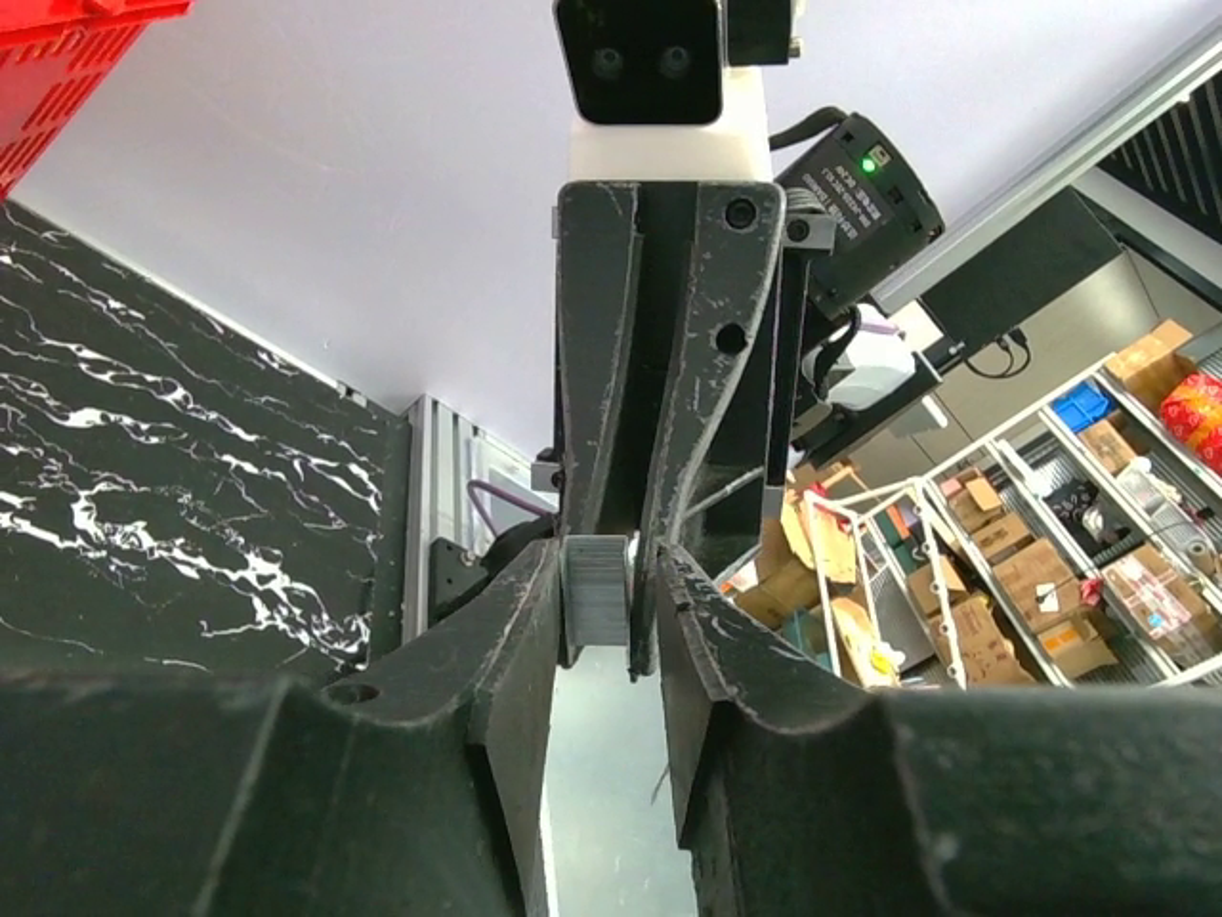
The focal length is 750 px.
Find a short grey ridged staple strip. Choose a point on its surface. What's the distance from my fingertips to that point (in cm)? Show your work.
Where the fingertips would meet: pixel (604, 562), depth ≈ 14.9 cm
Short grey ridged staple strip: pixel (596, 602), depth ≈ 15.2 cm
Forward = object depth − fingertip depth = 15.2 − 14.9 = 0.3 cm
Right of the fingertips ≈ -0.2 cm
Down from the fingertips ≈ 0.9 cm
Total distance = √(forward² + right² + down²) = √(0.3² + (-0.2)² + 0.9²) = 1.0 cm
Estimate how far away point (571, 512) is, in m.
0.168
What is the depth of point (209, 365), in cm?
61.7
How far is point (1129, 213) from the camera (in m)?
4.135
